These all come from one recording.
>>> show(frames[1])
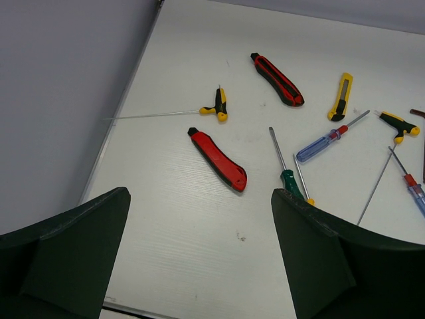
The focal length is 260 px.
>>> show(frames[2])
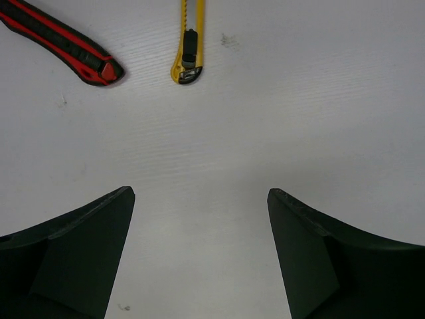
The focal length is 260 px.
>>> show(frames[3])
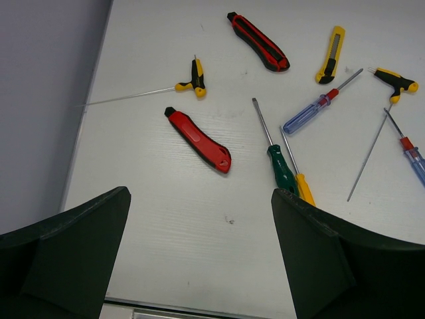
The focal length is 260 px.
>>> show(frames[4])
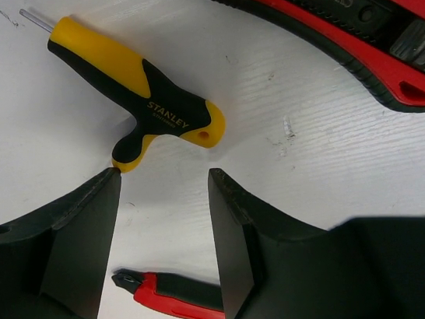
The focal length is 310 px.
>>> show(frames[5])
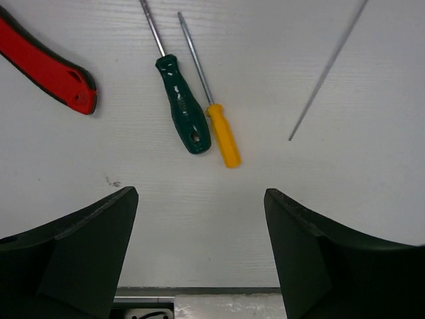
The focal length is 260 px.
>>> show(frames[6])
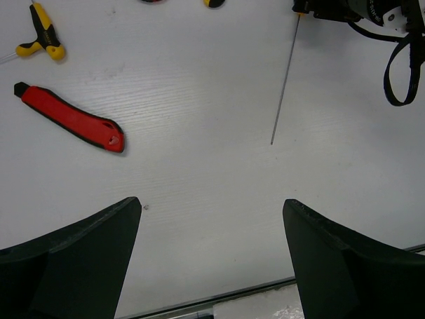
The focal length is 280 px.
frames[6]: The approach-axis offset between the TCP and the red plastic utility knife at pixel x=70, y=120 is 185 millimeters.
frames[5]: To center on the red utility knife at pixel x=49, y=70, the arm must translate left.
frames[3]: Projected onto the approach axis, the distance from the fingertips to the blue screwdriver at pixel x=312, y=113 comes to 274 millimeters.
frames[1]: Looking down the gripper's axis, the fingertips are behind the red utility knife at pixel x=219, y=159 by 222 millimeters.
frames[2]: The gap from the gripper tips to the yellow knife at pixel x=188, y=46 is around 177 millimeters.
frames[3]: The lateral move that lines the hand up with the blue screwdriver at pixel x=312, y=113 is 183 millimeters right.
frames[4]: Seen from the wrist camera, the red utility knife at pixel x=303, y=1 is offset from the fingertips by 46 millimeters right.
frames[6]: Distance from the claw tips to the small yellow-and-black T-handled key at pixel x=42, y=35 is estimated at 357 millimeters.
